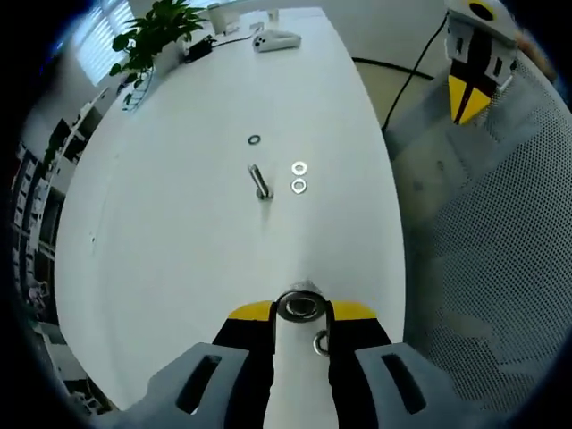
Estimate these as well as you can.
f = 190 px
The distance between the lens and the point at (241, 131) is 26.7 cm.
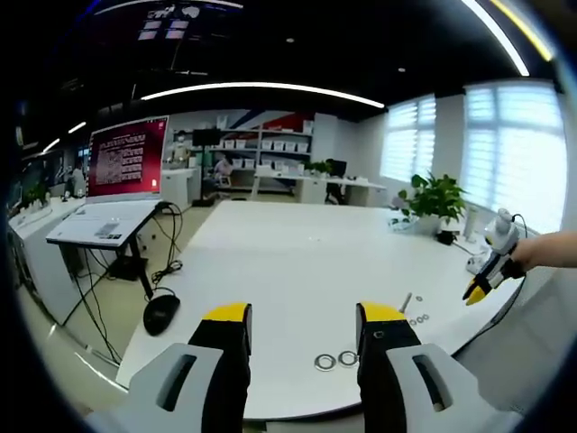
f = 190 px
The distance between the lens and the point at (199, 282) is 41.4 cm.
